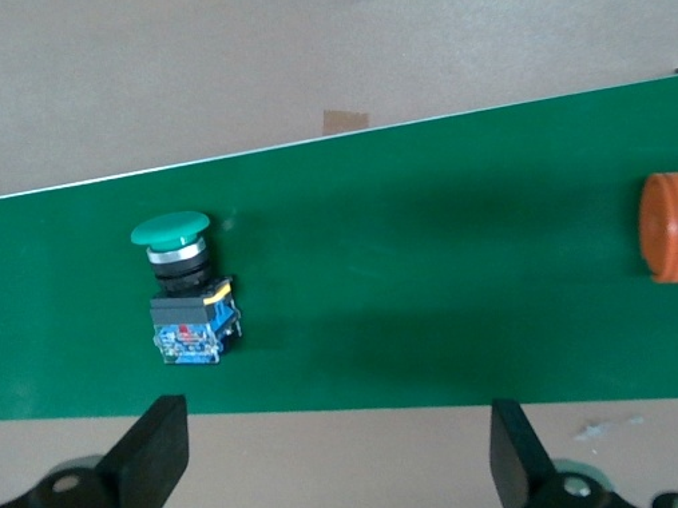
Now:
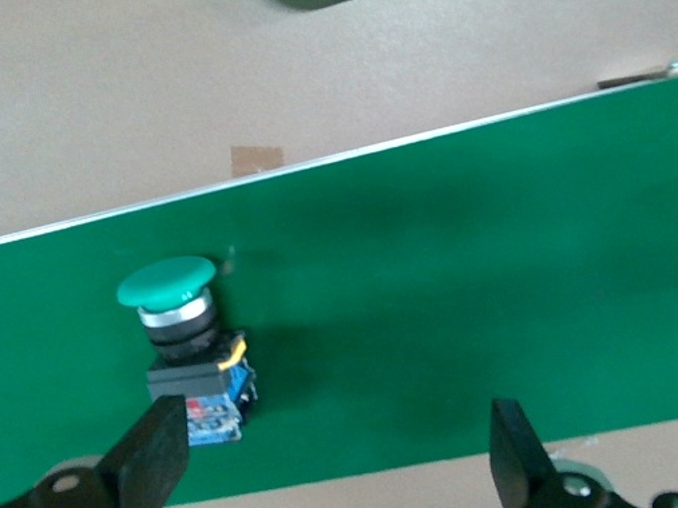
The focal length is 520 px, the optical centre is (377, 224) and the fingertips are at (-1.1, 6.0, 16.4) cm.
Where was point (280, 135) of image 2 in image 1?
[367, 102]
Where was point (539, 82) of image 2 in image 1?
[616, 65]
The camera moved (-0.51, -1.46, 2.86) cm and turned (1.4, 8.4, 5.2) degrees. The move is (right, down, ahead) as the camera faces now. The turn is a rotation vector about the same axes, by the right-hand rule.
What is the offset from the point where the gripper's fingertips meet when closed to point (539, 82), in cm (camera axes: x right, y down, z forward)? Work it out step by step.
Match in image 1: (616, 65)
Lens distortion: small
With the camera's turn undone = (616, 65) rotated by (-1.4, -8.4, -5.2) degrees = (514, 70)
Shift in x = 514 - 539 = -25 px
Pixels from centre = 514 - 377 = 137 px
Depth = (focal length * move right - pixels from centre * move ahead) / shift = (520 * (-0.51) - 137 * 2.86) / (-25) = (-265.2 - 391.82) / (-25) = -657.02 / (-25) = 26.3 cm
Right of the camera = (x - centre x) * depth / focal length = (539 - 377) * 26.3 / 520 = 8.2 cm
Down from the camera = (y - centre y) * depth / focal length = (82 - 224) * 26.3 / 520 = -7.2 cm
From the fingertips = (right, down, depth) - fingertips = (8.2, -7.2, 26.3) - (-1.1, 6.0, 16.4) = (9.3, -13.2, 9.9) cm
Would closing now pinch that exact spot? no
